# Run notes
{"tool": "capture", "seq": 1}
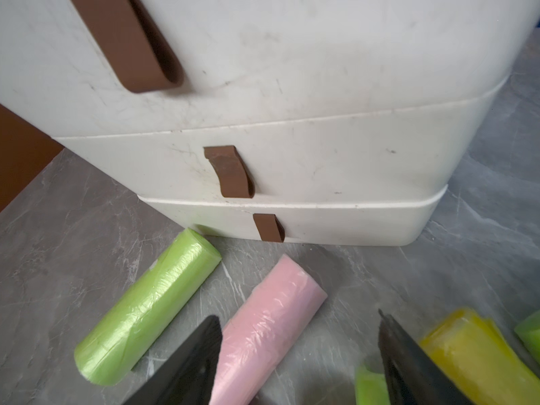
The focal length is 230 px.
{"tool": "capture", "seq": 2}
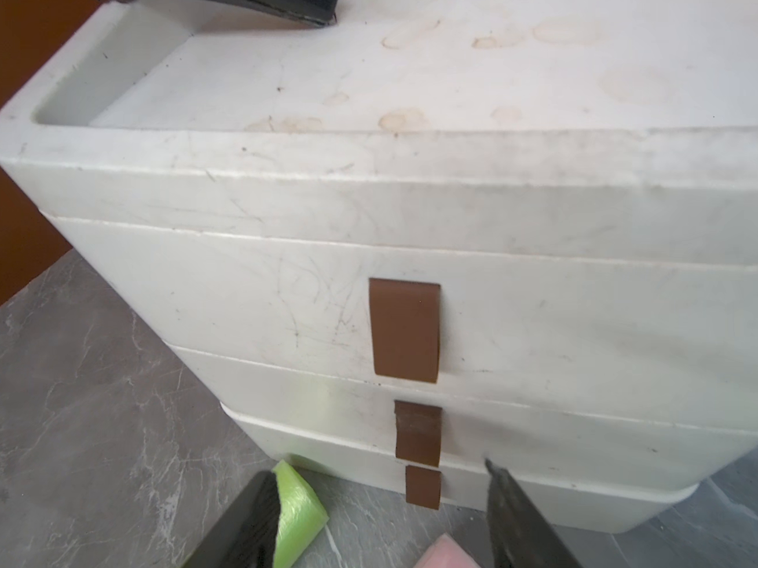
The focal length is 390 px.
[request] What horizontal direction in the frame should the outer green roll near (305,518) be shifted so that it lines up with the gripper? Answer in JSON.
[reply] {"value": "right"}
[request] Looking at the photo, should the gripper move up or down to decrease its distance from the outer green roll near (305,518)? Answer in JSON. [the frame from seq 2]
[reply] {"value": "down"}
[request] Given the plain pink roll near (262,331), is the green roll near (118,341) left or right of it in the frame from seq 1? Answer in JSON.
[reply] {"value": "left"}
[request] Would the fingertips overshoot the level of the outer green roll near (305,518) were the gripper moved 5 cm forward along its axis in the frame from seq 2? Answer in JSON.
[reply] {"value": false}
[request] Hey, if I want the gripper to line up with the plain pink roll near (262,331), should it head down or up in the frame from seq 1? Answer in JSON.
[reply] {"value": "down"}
